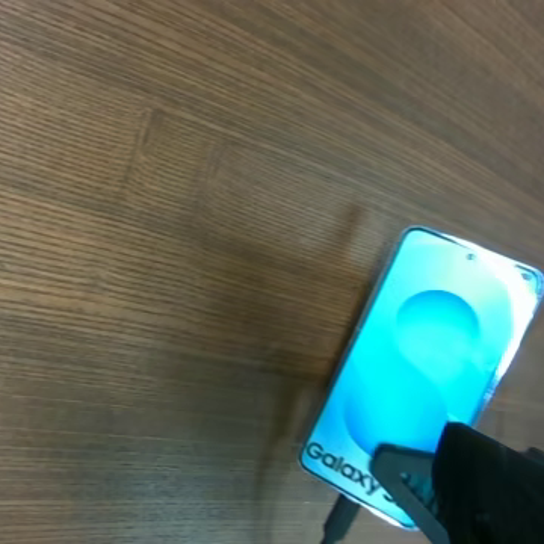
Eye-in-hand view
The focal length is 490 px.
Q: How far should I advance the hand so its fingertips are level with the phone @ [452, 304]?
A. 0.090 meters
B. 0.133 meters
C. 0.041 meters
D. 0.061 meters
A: B
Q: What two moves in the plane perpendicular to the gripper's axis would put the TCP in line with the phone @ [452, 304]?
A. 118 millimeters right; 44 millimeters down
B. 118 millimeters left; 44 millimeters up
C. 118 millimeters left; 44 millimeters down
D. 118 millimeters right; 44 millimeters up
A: A
